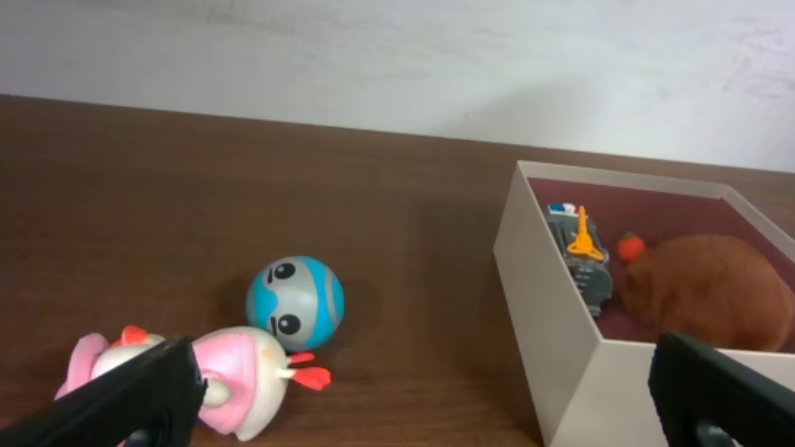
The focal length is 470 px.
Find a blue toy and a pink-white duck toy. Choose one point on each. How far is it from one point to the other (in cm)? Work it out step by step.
Blue toy: at (294, 302), depth ~ 27.0 cm
Pink-white duck toy: at (243, 360), depth ~ 23.3 cm
Gap across the image ~ 2.5 cm
Depth gap = 27.0 - 23.3 = 3.7 cm
Distance = sqrt(gap across the image**2 + depth gap**2) = sqrt(2.5**2 + 3.7**2) = 4.5 cm
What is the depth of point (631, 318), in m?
0.372
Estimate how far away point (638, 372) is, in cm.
23.2
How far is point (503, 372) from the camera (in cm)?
31.4
